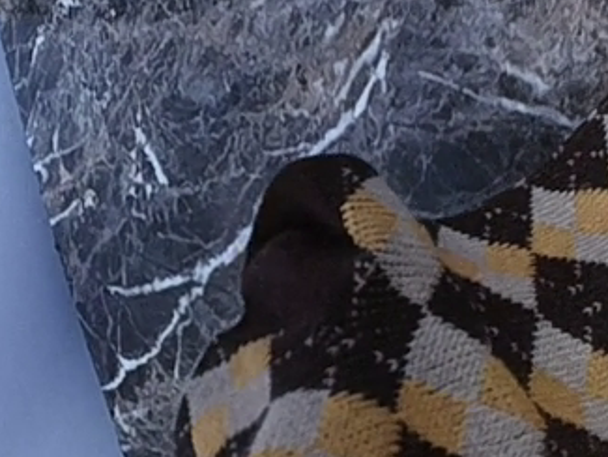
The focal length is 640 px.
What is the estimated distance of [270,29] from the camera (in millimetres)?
264

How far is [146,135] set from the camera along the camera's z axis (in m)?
0.33

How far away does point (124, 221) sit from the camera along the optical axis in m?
0.35

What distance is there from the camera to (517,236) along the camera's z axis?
14.8 centimetres

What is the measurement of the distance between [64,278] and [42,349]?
0.198 feet

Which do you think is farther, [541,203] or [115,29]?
[115,29]

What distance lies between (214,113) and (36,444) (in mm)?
266

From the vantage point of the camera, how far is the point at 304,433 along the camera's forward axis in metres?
0.09

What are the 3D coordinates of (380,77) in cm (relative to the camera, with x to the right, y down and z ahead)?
(2.9, -5.5, 23.1)

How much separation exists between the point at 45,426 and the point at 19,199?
17.6cm

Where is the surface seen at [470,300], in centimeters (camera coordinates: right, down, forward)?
(3.3, 1.4, 12.5)

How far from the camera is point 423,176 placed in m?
0.22

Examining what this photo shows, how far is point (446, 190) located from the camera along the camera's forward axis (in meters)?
0.22

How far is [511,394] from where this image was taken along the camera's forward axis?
10.1 centimetres

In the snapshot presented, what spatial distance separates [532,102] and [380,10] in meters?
0.07

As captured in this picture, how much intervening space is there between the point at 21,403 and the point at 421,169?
0.33 meters

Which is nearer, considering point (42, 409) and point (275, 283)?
point (275, 283)

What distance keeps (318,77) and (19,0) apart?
291 millimetres

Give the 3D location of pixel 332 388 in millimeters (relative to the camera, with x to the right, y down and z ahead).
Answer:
(5, 25, 101)

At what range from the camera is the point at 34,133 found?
1.379 ft

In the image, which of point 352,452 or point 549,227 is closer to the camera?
point 352,452

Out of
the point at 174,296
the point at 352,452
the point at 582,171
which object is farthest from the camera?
the point at 174,296

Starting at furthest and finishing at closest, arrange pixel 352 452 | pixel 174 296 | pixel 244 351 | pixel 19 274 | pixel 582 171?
1. pixel 19 274
2. pixel 174 296
3. pixel 582 171
4. pixel 244 351
5. pixel 352 452
